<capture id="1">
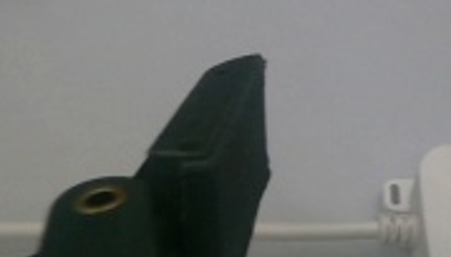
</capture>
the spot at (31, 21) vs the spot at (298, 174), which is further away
spot at (31, 21)
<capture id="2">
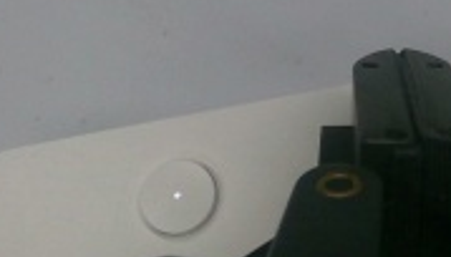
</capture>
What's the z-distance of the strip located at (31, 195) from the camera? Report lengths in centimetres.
11.6
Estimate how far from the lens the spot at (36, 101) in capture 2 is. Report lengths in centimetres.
15.7
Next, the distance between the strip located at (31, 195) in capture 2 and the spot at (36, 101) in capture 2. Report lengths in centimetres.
4.7
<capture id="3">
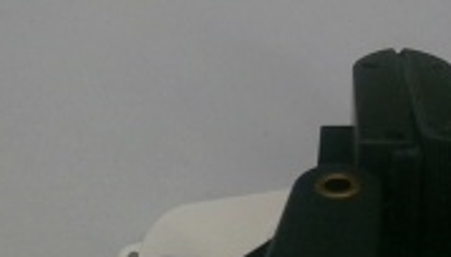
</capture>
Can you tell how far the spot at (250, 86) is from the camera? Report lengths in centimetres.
23.4
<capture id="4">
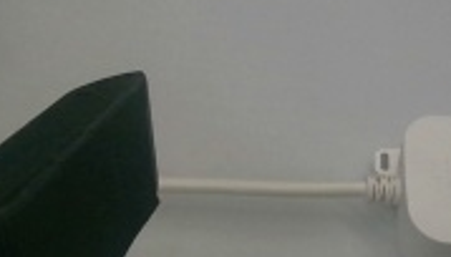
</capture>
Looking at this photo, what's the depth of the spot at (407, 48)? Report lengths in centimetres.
32.4
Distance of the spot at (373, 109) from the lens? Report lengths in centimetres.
29.6
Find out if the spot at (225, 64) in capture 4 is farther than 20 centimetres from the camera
yes
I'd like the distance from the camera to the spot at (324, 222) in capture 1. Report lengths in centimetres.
24.3
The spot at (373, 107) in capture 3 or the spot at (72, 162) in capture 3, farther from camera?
spot at (72, 162) in capture 3
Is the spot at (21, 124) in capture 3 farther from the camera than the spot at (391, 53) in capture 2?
yes
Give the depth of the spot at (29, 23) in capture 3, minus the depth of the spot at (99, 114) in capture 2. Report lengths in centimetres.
10.6
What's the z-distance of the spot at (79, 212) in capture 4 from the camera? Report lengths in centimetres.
7.7
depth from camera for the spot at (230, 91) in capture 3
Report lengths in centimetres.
23.4
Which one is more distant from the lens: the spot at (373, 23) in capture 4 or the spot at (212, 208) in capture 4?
spot at (373, 23) in capture 4
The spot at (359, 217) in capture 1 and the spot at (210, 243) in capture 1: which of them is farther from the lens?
spot at (359, 217) in capture 1
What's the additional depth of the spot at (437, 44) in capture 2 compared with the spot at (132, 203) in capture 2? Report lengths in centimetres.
3.5
